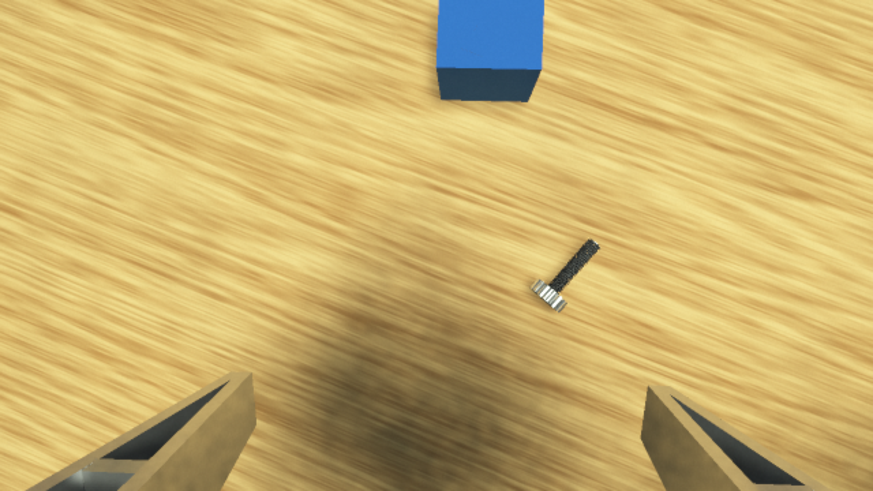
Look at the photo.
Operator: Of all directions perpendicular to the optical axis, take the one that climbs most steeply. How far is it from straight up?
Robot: 87 deg
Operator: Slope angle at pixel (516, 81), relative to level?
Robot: 90 deg
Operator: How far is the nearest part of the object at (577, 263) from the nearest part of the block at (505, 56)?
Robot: 7.7 centimeters
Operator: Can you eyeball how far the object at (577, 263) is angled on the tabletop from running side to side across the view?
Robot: 49 deg
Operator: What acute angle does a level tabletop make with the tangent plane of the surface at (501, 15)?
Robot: 0 deg
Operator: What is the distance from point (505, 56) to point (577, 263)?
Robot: 10.3 centimeters
